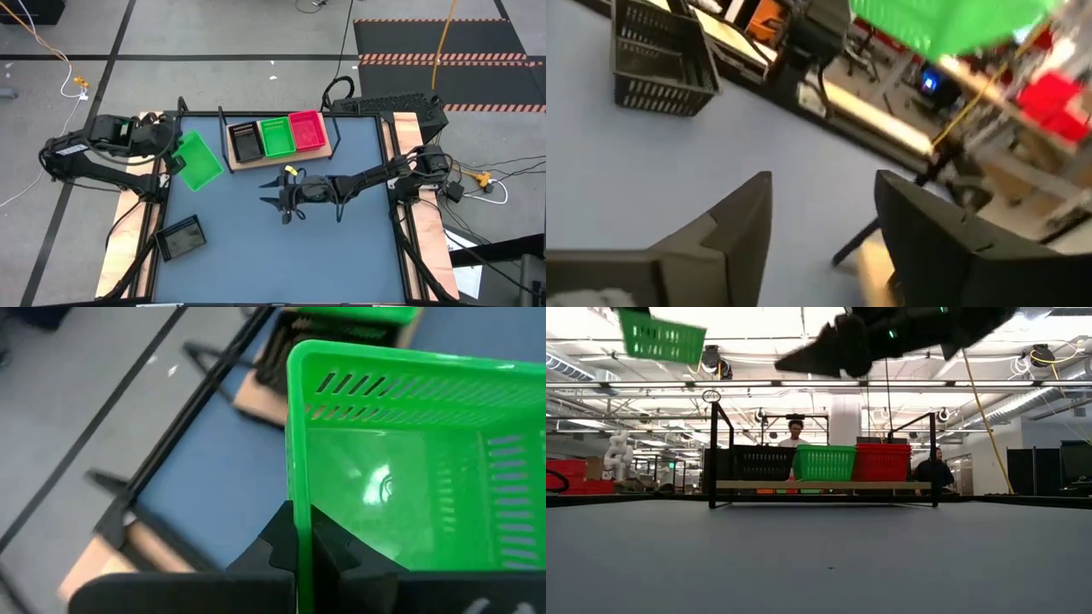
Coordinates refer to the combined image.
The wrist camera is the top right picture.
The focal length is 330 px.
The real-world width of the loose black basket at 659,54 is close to 11.7 cm.
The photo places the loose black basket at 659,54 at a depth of 42.9 cm.
